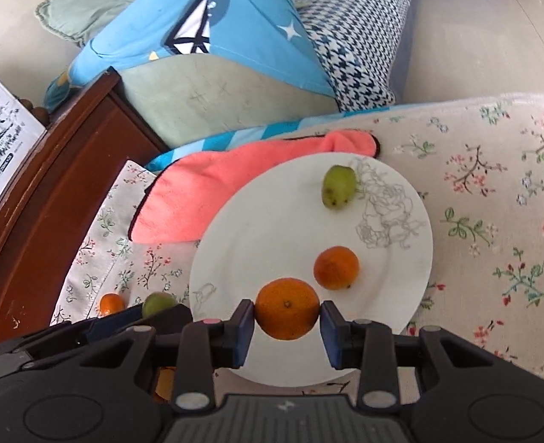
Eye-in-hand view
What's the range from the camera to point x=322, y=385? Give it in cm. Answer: 18.9 cm
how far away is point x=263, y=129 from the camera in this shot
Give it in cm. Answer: 42.4 cm
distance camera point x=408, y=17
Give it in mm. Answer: 819 mm
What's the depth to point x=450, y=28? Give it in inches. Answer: 36.4 in
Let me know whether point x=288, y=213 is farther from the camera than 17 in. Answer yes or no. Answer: no
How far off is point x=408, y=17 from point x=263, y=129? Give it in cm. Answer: 81.5 cm
